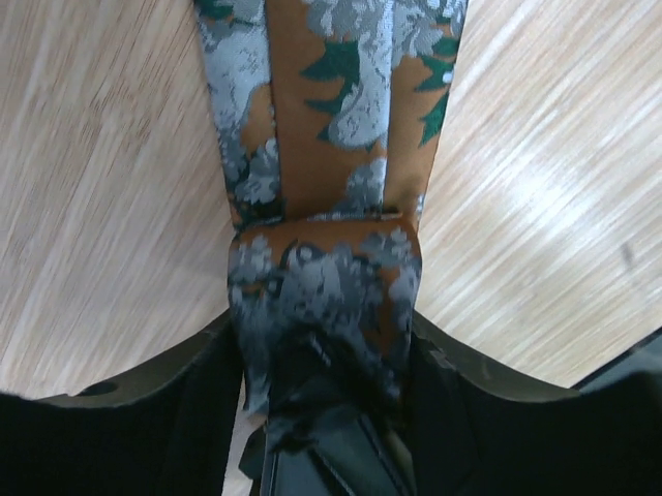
Q: distance from camera to the surface at (585, 242) in centimetres?
A: 18
Q: distance camera the surface at (70, 90)
(Unit: centimetres)
A: 11
Q: I'd like to know the distance between the surface at (585, 242) and the surface at (491, 235). (Unit: centimetres)
A: 5
Q: Distance of the surface at (470, 33) from the lens in centimetres?
A: 11
Q: does the camera sit more than 7 centimeters from the surface at (491, 235)
Yes or no?
A: Yes.
Q: distance the surface at (641, 217) and the surface at (70, 90)
(Unit: centimetres)
A: 21
